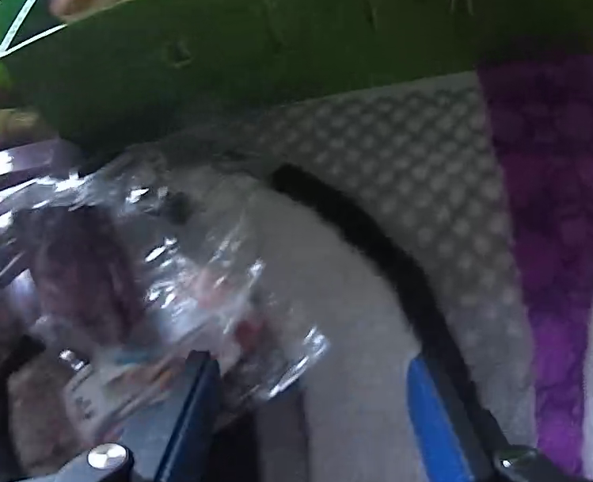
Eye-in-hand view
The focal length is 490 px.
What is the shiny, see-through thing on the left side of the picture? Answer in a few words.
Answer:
Crinkled clear plastic wrapping
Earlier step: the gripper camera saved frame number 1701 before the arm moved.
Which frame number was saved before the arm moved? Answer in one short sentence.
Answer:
Frame number 1701 was saved before the arm moved.
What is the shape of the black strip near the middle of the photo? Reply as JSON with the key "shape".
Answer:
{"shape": "curved arc"}
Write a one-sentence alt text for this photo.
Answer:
A gripper's two jaws reach toward shiny clear plastic wrapping and a curved black strip on a patterned cloth.
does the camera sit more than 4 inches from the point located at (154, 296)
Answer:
yep
